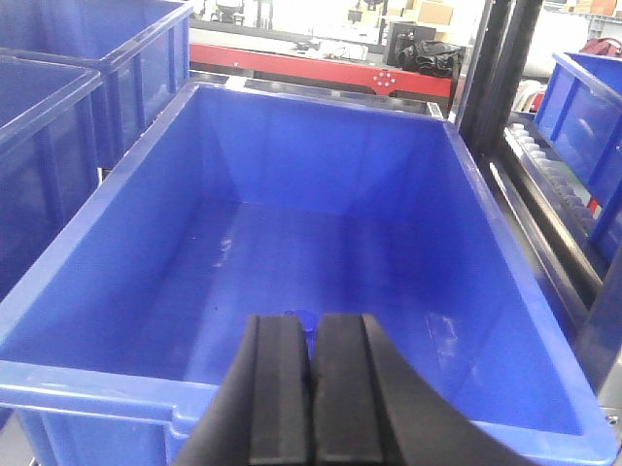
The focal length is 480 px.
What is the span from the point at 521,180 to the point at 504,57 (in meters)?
0.239

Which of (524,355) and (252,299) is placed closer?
(524,355)

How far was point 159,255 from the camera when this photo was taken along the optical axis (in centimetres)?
52.3

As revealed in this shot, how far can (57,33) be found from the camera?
994mm

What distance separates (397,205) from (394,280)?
137mm

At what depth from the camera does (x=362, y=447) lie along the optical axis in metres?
0.074

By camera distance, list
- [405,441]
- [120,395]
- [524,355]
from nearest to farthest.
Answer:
[405,441]
[120,395]
[524,355]

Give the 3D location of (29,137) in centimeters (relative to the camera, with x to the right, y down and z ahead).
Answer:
(-28.5, -8.1, 48.9)

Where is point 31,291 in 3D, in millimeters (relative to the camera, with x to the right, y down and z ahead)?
(-174, 47, 301)

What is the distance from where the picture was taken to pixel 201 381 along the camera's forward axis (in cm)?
44.7

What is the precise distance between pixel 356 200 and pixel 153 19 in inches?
24.12

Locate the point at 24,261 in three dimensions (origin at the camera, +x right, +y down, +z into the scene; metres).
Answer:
(-0.307, 0.048, 0.517)

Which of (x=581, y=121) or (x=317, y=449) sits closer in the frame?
(x=317, y=449)

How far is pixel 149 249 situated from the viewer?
0.489m

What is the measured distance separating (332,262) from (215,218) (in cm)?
17.6

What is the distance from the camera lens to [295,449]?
0.234 ft

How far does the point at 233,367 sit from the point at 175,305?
0.453 m

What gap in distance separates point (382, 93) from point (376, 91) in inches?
1.04

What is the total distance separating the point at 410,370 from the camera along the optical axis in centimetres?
9.0

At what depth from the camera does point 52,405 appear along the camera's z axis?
0.823ft

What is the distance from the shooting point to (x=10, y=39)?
913 millimetres

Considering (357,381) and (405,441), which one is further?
(357,381)

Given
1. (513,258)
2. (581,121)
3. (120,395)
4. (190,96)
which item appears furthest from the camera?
(581,121)
